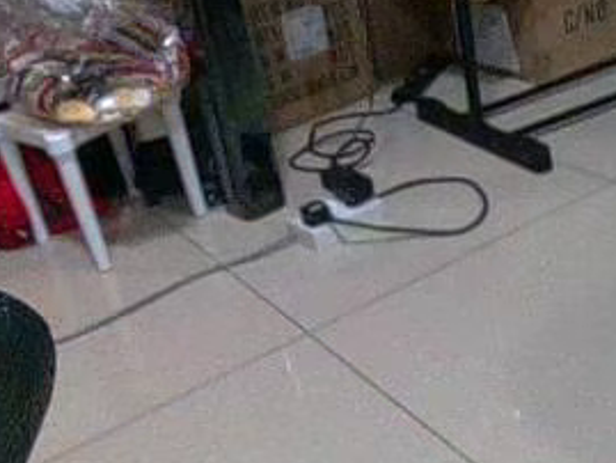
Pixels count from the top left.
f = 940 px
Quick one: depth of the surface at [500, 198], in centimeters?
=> 140.4 cm.
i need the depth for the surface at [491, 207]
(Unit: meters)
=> 1.383 m.
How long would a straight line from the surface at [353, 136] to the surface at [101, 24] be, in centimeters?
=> 54.9 cm.
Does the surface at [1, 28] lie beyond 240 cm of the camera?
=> No.
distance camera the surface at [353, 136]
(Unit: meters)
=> 1.701 m.
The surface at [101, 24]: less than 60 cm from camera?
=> No.
